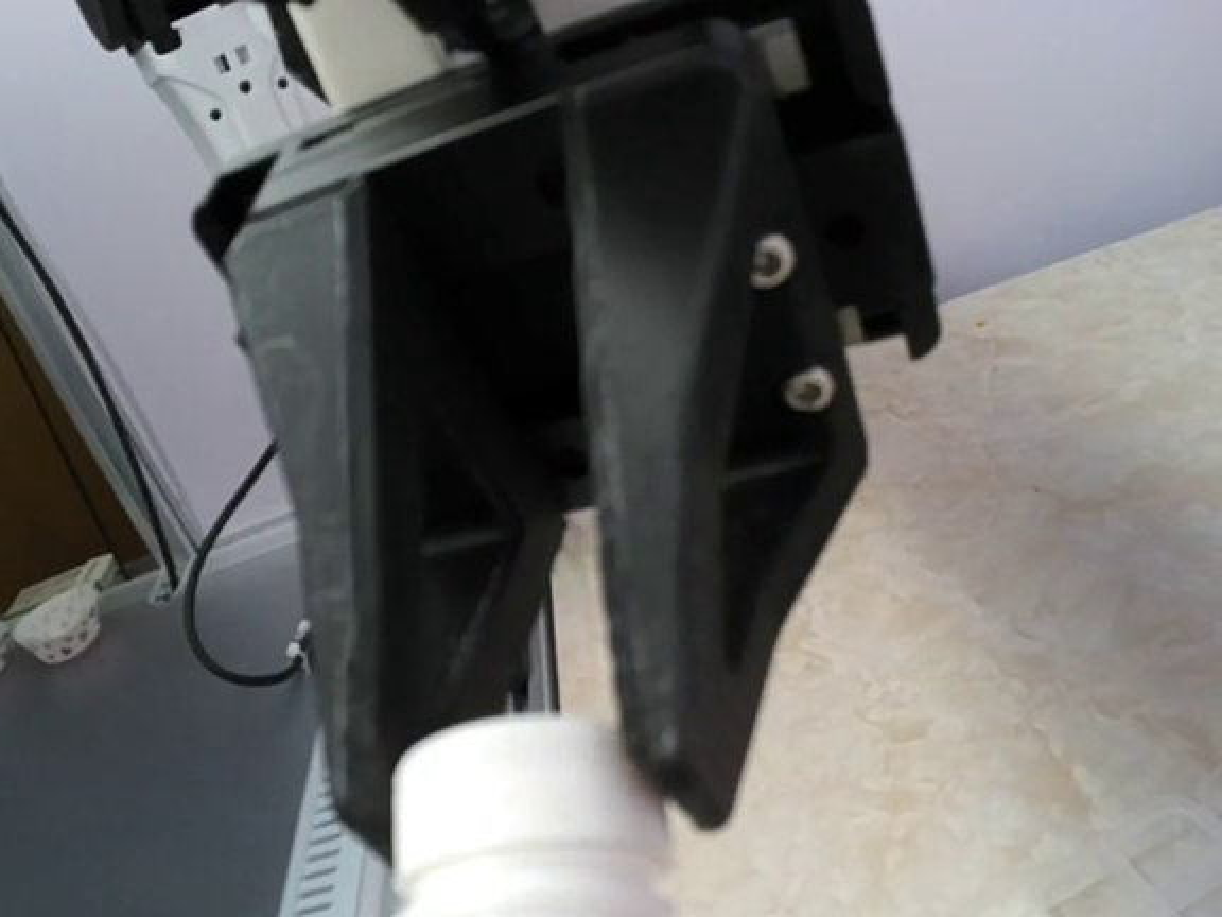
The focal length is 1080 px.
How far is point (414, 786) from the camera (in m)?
0.093
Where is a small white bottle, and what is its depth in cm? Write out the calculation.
Location: (531, 839)
Edge pixels: (397, 867), (665, 867)
Size in the image = 665 - 397 = 268 px
Physical size ≈ 2.3 cm
Distance = focal length × physical size / size in the image = 1080 × 2.3 / 268 = 9.3 cm
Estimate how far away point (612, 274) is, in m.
0.108
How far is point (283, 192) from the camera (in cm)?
13.7
